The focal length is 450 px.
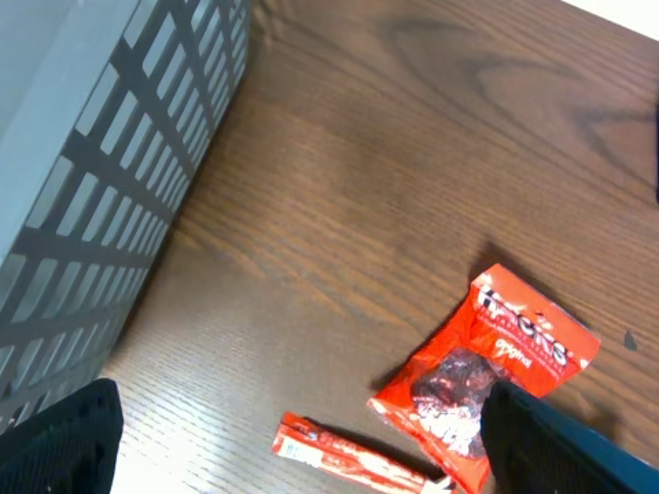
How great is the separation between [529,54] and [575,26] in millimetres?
55

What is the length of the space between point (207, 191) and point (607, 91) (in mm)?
377

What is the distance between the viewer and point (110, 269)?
233mm

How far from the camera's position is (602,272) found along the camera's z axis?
15.98 inches

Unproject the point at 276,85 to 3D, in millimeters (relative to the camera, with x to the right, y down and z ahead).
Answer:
(-48, -145, 398)

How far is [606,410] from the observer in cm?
39.2

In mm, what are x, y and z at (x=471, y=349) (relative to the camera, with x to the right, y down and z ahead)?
(113, 82, 365)

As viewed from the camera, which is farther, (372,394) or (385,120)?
(385,120)

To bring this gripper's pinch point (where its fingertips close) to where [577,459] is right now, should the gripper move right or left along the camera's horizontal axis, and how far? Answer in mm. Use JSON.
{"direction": "right", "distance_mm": 44}

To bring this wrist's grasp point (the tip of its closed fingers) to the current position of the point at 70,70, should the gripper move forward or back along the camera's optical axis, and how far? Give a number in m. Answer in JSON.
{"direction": "forward", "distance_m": 0.026}

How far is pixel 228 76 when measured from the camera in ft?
1.000

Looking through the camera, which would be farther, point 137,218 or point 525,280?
point 525,280

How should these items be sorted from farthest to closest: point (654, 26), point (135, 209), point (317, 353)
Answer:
point (654, 26) > point (317, 353) > point (135, 209)

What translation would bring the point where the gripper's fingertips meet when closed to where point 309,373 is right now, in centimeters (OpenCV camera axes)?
(-1.0, 7.2, 27.7)

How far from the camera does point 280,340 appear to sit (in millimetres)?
372

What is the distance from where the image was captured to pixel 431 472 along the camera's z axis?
37.0 centimetres

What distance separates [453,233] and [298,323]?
0.510 ft

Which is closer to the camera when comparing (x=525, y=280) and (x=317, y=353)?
(x=317, y=353)

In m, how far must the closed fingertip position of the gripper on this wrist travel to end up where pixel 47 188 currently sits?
0.108

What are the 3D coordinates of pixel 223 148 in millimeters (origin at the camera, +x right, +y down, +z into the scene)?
(-94, -86, 386)

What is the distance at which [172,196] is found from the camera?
0.979 feet

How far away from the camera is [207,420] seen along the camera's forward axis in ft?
1.180

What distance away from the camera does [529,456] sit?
8.0 centimetres

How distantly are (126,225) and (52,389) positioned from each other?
9.6 centimetres

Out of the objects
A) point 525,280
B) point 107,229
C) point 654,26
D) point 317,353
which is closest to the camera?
point 107,229

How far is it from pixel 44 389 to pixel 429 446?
275mm

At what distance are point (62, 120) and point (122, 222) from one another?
0.104m
